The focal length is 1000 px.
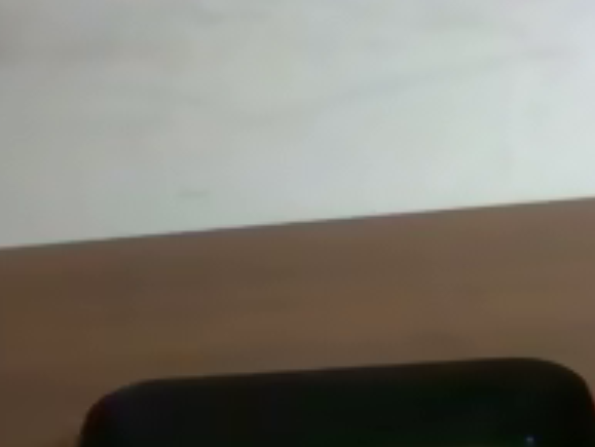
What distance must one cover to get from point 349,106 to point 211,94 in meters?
0.083

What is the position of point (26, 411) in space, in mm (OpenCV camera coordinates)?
(-125, 87, 455)

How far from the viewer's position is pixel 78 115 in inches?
24.03

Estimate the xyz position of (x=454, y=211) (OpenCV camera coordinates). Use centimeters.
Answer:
(9.9, -0.6, 63.6)

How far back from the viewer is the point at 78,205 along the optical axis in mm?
632

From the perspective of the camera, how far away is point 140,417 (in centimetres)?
39.1

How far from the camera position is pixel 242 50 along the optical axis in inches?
23.51

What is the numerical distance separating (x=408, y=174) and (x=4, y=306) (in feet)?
0.836

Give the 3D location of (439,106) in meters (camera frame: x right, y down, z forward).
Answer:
(0.085, -0.069, 0.614)

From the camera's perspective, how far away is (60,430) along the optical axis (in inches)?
17.15

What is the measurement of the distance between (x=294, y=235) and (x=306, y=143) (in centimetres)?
5.6

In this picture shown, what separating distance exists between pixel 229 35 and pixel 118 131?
0.088m

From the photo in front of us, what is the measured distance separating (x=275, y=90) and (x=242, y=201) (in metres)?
0.073

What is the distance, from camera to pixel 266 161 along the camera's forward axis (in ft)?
2.051

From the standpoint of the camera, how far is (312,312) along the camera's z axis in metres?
0.522

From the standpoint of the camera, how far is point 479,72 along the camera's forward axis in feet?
1.989

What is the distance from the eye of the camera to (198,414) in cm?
39.4
